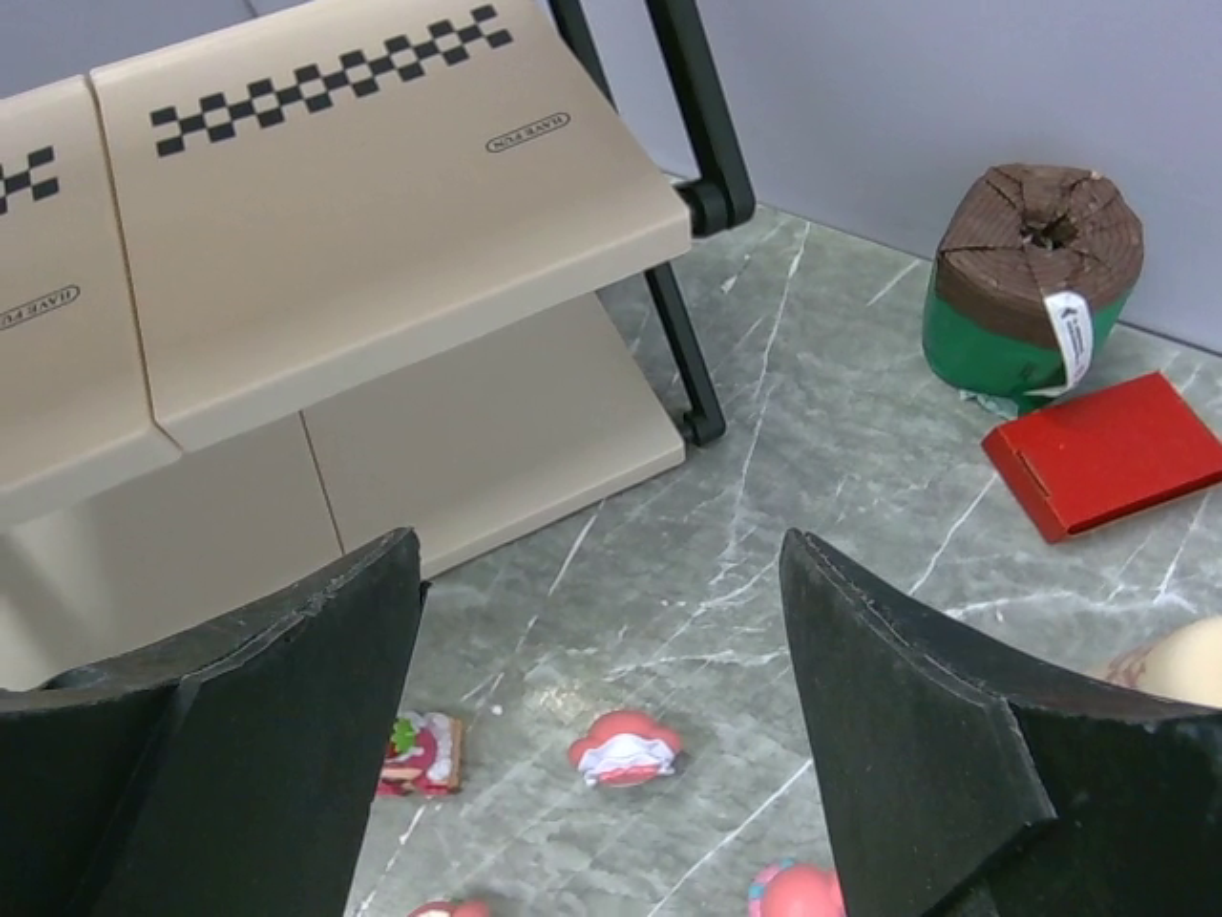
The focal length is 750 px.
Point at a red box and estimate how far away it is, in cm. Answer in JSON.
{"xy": [1093, 459], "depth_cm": 47.9}
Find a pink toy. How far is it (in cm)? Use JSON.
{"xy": [625, 749], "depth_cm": 38.3}
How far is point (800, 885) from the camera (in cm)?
35.7
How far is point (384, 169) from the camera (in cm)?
34.6
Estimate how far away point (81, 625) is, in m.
0.463
